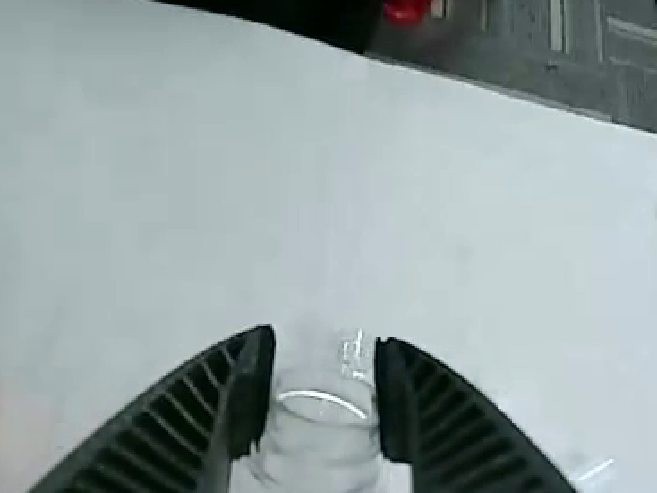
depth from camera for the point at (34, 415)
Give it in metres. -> 0.341 m.
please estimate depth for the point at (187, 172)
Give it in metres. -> 0.405 m.
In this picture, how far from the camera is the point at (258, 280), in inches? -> 15.4 in.
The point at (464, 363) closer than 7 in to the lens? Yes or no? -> No.
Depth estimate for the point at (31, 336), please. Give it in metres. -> 0.354 m.
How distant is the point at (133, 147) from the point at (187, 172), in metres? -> 0.029 m.
